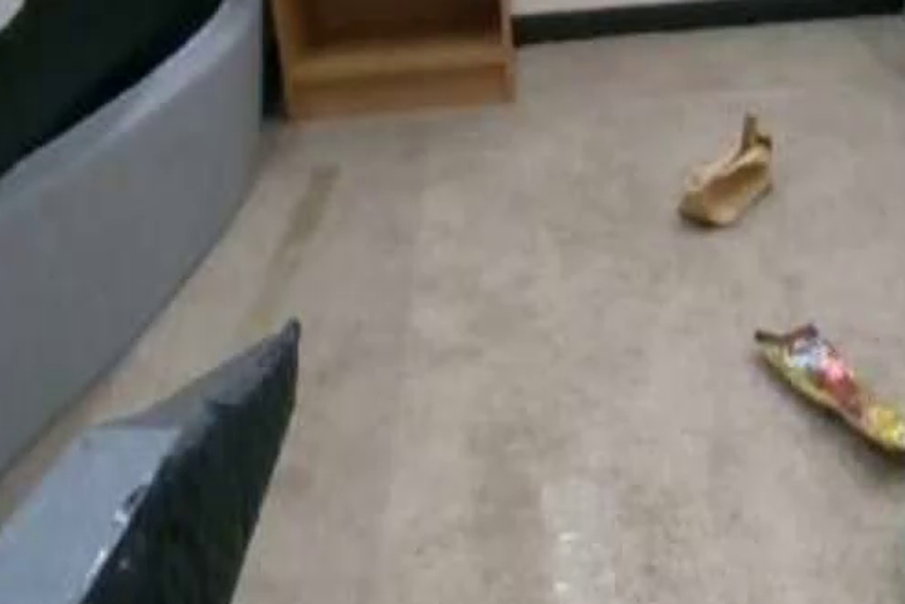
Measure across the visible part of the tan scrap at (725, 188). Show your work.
True size ~ 16.0 cm
Edge pixels: (694, 225), (771, 136)
Apparent size = sqrt((771 - 694)**2 + (225 - 136)**2) = 118 px
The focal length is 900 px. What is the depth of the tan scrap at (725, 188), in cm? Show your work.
Depth = focal length * true size / apparent size = 900 * 16.0 / 118 = 122.0 cm
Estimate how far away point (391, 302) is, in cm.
104.9
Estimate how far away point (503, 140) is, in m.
1.44
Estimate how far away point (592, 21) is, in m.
1.86
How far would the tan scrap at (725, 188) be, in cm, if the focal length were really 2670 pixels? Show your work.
Depth = focal length * true size / apparent size = 2670 * 16.0 / 118 = 362.0 cm
